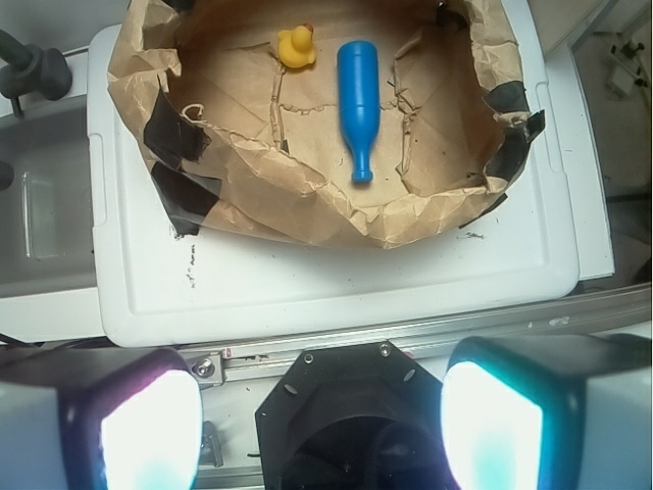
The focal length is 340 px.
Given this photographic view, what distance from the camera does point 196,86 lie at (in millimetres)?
292

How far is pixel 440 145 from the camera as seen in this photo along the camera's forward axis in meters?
0.284

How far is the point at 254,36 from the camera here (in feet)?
0.957

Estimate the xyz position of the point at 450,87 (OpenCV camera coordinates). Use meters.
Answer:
(0.120, -0.139, 0.281)

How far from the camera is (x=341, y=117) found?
28.0 cm

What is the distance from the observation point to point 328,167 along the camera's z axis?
289mm

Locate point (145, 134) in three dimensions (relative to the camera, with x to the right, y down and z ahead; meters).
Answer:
(-0.096, -0.068, 0.192)

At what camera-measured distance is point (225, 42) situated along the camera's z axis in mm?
293

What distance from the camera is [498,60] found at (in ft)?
0.609

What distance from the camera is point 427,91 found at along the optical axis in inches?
11.40
